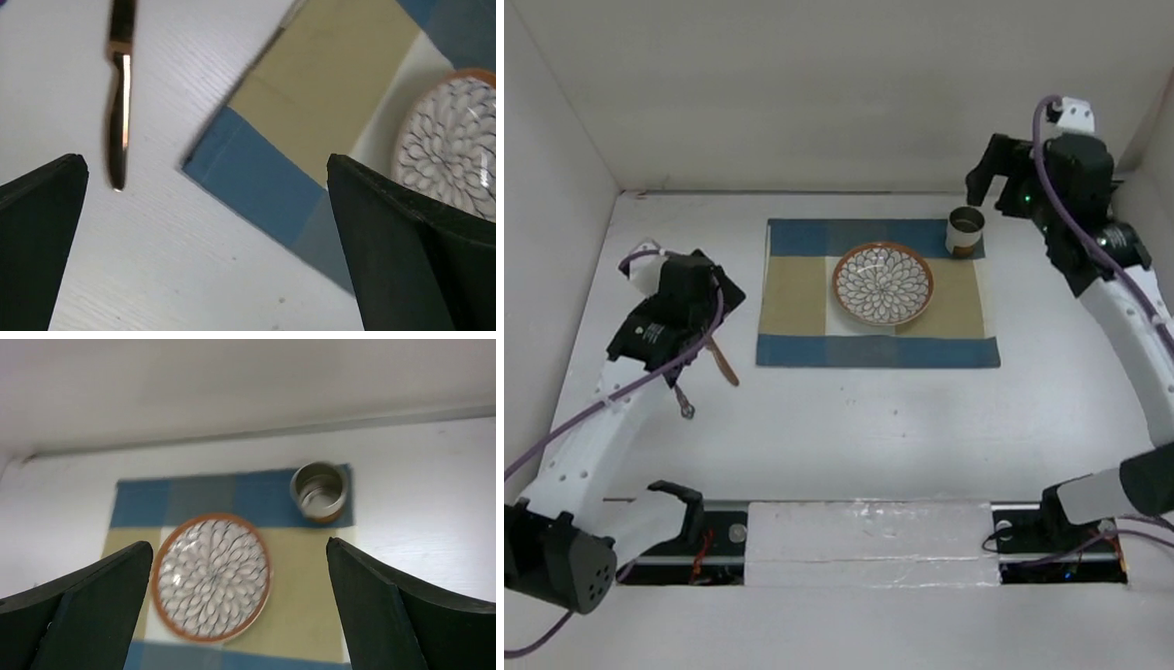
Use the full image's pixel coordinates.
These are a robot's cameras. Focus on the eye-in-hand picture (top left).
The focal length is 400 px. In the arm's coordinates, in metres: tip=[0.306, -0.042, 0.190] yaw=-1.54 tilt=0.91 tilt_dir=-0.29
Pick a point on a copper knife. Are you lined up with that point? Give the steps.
Copper knife: at (122, 62)
Going straight down, the gripper lands at: (126, 131)
Offset right in the image ≈ -0.002 m
Offset up in the image ≈ 0.053 m
Image right, in the arm's axes = (cos(yaw), sin(yaw)) = (cos(-1.54), sin(-1.54)) = (0.031, -1.000)
Image up, in the arm's axes = (-sin(yaw), cos(yaw)) = (1.000, 0.031)
Move = offset right × image right + offset up × image up = -0.002 × (0.031, -1.000) + 0.053 × (1.000, 0.031) = (0.053, 0.004) m
New position = tip + move = (0.306, -0.042) + (0.053, 0.004) = (0.359, -0.038) m
Length of the move = √(0.053² + 0.004²) = 0.053 m
Lined up (within 0.02 m)? 0.053 ≥ 0.02, so no
